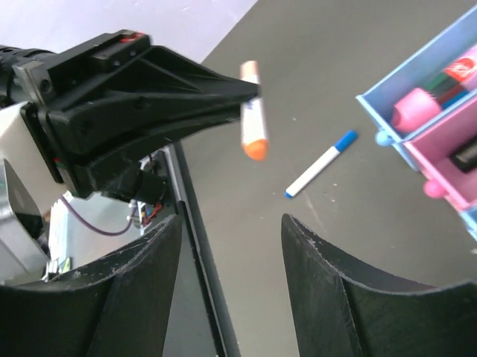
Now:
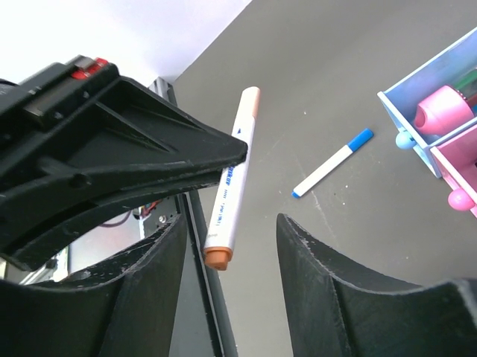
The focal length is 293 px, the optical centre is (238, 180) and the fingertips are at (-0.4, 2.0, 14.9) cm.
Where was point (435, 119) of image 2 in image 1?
[409, 118]
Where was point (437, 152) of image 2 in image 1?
[410, 145]
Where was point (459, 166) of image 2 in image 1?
[433, 159]
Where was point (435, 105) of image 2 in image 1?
[409, 105]
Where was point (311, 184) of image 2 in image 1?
[302, 184]
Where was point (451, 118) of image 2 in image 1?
[423, 117]
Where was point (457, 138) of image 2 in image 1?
[429, 132]
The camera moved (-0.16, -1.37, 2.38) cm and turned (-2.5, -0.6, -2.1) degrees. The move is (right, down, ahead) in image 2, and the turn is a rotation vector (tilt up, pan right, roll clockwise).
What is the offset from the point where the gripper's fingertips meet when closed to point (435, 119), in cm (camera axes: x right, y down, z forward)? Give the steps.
Match in image 1: (409, 118)
Lens distortion: small
With the camera's turn undone = (409, 118) rotated by (2.5, 0.6, 2.1) degrees = (417, 111)
Parallax in x = 417 - 435 = -18 px
Pixels from centre = 417 - 238 = 179 px
Depth = (focal length · move right - pixels from centre · move ahead) / parallax = (293 · (-0.16) - 179 · 2.38) / (-18) = (-46.88 - 426.02) / (-18) = -472.9 / (-18) = 26.3 cm
Right of the camera ≈ 18.0 cm
Down from the camera ≈ -5.6 cm
Offset = (right, down, depth) - fingertips = (18.0, -5.6, 26.3) - (-0.4, 2.0, 14.9) = (18.4, -7.6, 11.4) cm
Between the fingers? no
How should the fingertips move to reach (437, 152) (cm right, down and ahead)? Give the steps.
Match in image 1: (410, 145)
Lens distortion: small
With the camera's turn undone = (410, 145) rotated by (2.5, 0.6, 2.1) degrees = (417, 138)
Parallax in x = 417 - 437 = -20 px
Pixels from centre = 417 - 238 = 179 px
Depth = (focal length · move right - pixels from centre · move ahead) / parallax = (293 · (-0.16) - 179 · 2.38) / (-20) = (-46.88 - 426.02) / (-20) = -472.9 / (-20) = 23.6 cm
Right of the camera ≈ 16.2 cm
Down from the camera ≈ -2.4 cm
Offset = (right, down, depth) - fingertips = (16.2, -2.4, 23.6) - (-0.4, 2.0, 14.9) = (16.6, -4.4, 8.7) cm
Between the fingers? no
